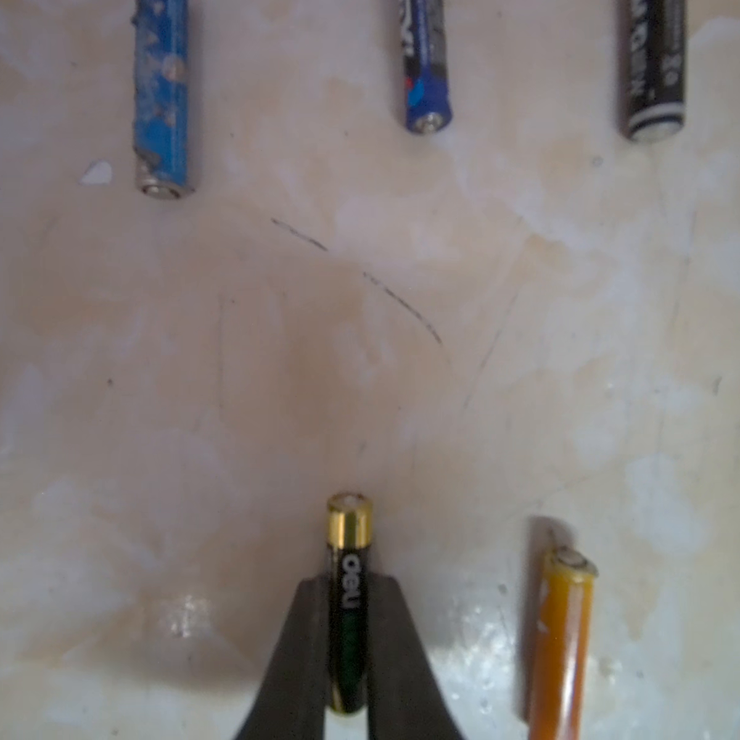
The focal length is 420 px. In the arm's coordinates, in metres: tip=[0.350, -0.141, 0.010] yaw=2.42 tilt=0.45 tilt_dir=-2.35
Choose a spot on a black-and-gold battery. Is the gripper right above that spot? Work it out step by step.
Black-and-gold battery: pixel (349, 533)
Spot straight below the gripper: (345, 600)
Error right in the image: about 0.000 m
Error up in the image: about 0.016 m
Image right, in the arm's axes = (cos(yaw), sin(yaw)) = (cos(2.42), sin(2.42)) = (-0.751, 0.661)
Image up, in the arm's axes = (-sin(yaw), cos(yaw)) = (-0.661, -0.751)
Move = error right * image right + error up * image up = 0.000 * (-0.751, 0.661) + 0.016 * (-0.661, -0.751) = (-0.011, -0.012) m
Goal = tip + move = (0.350, -0.141) + (-0.011, -0.012) = (0.339, -0.153) m
Length of the move = sqrt((-0.011)^2 + (-0.012)^2) = 0.016 m
Lined up (within 0.02 m)? 0.016 < 0.02, so yes
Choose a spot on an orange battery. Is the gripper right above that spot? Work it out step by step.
Orange battery: pixel (563, 641)
Spot straight below the gripper: (345, 600)
Error right in the image: about 0.048 m
Error up in the image: about -0.007 m
Image right, in the arm's axes = (cos(yaw), sin(yaw)) = (cos(2.42), sin(2.42)) = (-0.751, 0.661)
Image up, in the arm's axes = (-sin(yaw), cos(yaw)) = (-0.661, -0.751)
Move = error right * image right + error up * image up = 0.048 * (-0.751, 0.661) + (-0.007) * (-0.661, -0.751) = (-0.031, 0.037) m
Goal = tip + move = (0.350, -0.141) + (-0.031, 0.037) = (0.319, -0.104) m
Length of the move = sqrt((-0.031)^2 + 0.037^2) = 0.048 m
Lined up (within 0.02 m)? 0.048 >= 0.02, so no
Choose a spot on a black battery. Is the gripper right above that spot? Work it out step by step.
Black battery: pixel (653, 64)
Spot straight below the gripper: (345, 600)
Error right in the image: about 0.067 m
Error up in the image: about 0.111 m
Image right, in the arm's axes = (cos(yaw), sin(yaw)) = (cos(2.42), sin(2.42)) = (-0.751, 0.661)
Image up, in the arm's axes = (-sin(yaw), cos(yaw)) = (-0.661, -0.751)
Move = error right * image right + error up * image up = 0.067 * (-0.751, 0.661) + 0.111 * (-0.661, -0.751) = (-0.124, -0.039) m
Goal = tip + move = (0.350, -0.141) + (-0.124, -0.039) = (0.226, -0.180) m
Length of the move = sqrt((-0.124)^2 + (-0.039)^2) = 0.130 m
Lined up (within 0.02 m)? 0.130 >= 0.02, so no
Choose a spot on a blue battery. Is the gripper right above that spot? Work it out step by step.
Blue battery: pixel (164, 97)
Spot straight below the gripper: (345, 600)
Error right in the image: about -0.037 m
Error up in the image: about 0.103 m
Image right, in the arm's axes = (cos(yaw), sin(yaw)) = (cos(2.42), sin(2.42)) = (-0.751, 0.661)
Image up, in the arm's axes = (-sin(yaw), cos(yaw)) = (-0.661, -0.751)
Move = error right * image right + error up * image up = -0.037 * (-0.751, 0.661) + 0.103 * (-0.661, -0.751) = (-0.040, -0.102) m
Goal = tip + move = (0.350, -0.141) + (-0.040, -0.102) = (0.310, -0.243) m
Length of the move = sqrt((-0.040)^2 + (-0.102)^2) = 0.110 m
Lined up (within 0.02 m)? 0.110 >= 0.02, so no
